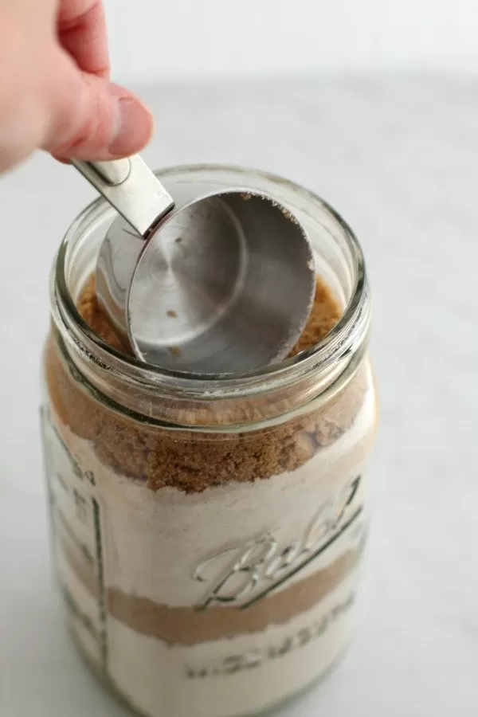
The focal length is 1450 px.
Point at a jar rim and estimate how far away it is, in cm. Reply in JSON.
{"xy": [218, 382], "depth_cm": 36.3}
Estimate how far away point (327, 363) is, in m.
0.377
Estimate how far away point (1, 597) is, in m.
0.509
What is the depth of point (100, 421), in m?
0.389
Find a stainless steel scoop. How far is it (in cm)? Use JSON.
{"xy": [200, 271], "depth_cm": 41.7}
